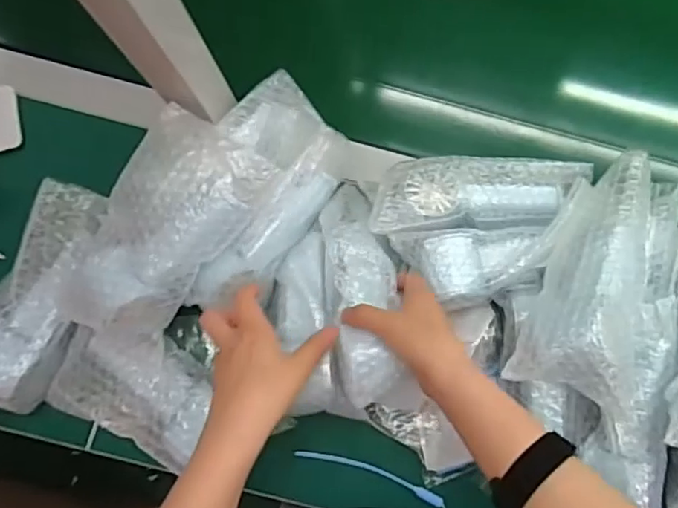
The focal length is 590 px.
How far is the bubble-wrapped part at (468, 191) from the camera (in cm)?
53.1
